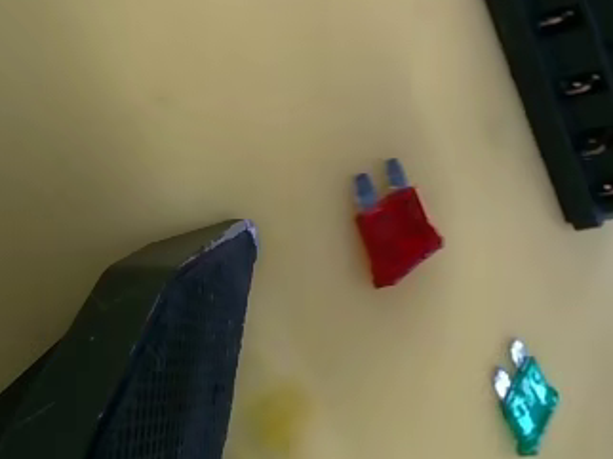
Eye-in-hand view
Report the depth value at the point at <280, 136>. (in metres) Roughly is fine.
0.12 m from the camera.

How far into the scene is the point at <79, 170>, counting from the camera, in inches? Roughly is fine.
It's 4 in away.

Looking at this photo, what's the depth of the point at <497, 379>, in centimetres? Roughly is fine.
Approximately 16 cm.

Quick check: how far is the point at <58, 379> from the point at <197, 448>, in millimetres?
Straight line: 20 mm.

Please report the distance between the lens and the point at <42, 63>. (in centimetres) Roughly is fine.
9 cm, roughly.

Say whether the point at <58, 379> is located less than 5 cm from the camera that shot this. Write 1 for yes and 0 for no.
0

